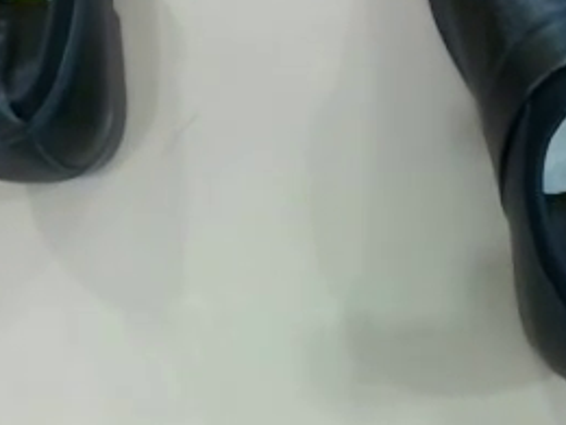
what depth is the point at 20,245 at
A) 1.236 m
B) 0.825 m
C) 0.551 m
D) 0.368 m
D
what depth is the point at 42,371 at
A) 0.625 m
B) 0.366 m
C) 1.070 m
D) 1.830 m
B
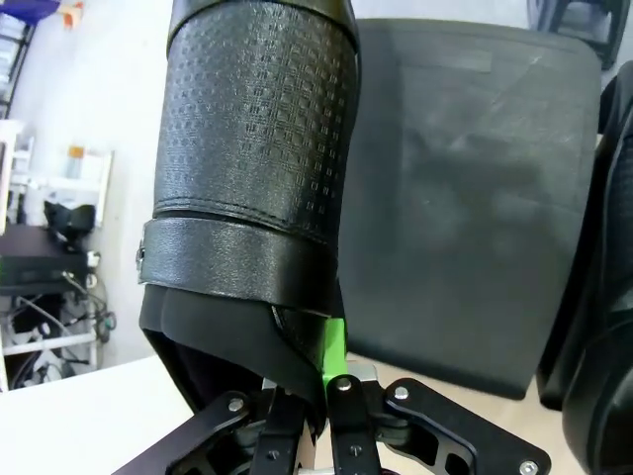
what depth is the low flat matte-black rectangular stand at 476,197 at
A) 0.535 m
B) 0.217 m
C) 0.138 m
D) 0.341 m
B
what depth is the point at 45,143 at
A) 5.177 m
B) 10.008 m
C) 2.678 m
C
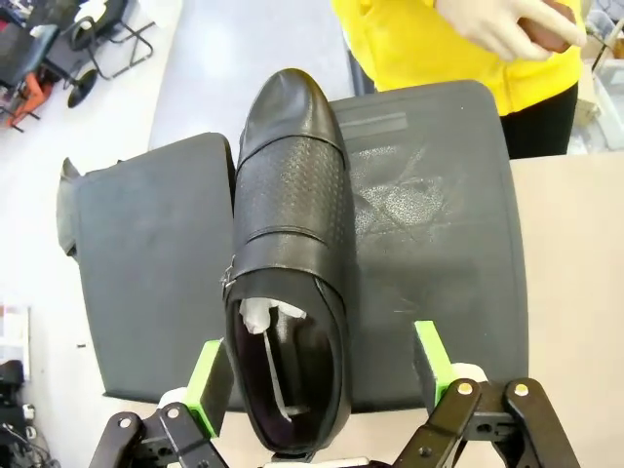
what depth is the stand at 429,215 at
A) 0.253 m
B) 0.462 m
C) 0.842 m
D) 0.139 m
A
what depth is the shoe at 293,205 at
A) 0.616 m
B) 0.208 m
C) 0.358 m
B
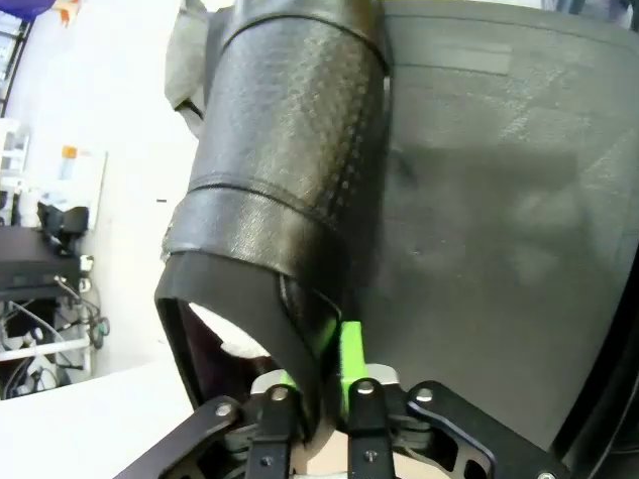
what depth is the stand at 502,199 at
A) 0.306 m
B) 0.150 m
B
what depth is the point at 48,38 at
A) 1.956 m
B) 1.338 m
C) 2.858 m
C
